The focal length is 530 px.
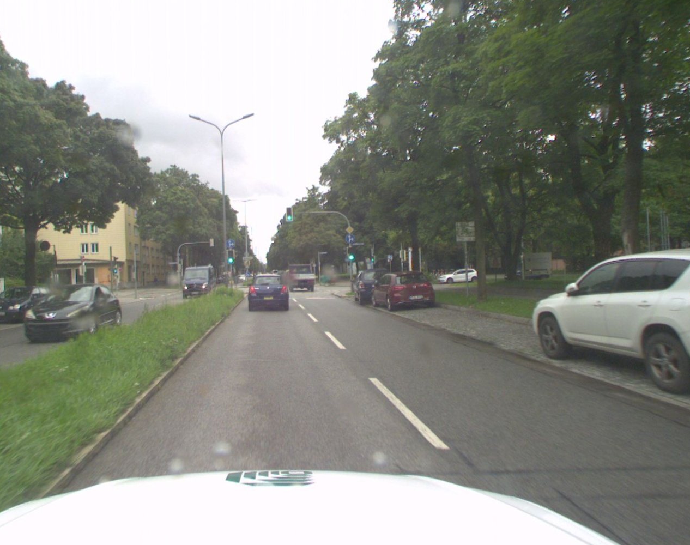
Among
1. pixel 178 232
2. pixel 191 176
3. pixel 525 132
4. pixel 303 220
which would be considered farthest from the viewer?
pixel 191 176

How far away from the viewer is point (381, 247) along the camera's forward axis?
73.8 metres

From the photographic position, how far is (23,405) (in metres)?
4.62

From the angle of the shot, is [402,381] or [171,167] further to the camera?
[171,167]

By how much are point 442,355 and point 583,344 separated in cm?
217

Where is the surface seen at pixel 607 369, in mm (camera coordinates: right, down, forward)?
(3688, 1388, 8394)

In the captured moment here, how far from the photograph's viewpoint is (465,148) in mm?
20357

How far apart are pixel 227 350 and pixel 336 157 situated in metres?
16.4

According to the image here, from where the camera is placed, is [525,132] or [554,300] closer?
[554,300]

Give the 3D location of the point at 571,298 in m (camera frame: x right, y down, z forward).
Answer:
(3.44, 0.40, 8.99)

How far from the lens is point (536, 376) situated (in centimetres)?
797

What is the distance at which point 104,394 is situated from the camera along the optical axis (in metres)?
5.23

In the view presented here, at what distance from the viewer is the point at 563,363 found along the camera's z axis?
9.06 meters

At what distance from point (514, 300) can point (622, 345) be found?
1195 cm

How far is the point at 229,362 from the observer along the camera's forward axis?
8928 mm

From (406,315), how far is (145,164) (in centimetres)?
1907

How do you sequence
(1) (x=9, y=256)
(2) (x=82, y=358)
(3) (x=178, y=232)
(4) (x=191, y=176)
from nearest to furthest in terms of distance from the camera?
(2) (x=82, y=358), (1) (x=9, y=256), (3) (x=178, y=232), (4) (x=191, y=176)

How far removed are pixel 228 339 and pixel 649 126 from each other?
998cm

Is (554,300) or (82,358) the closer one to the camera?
(82,358)

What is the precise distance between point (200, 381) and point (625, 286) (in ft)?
19.6

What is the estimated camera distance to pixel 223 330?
1390 cm

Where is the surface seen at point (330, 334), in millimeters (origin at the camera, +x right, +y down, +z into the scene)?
(-481, 1496, 13067)

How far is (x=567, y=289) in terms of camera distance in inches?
351
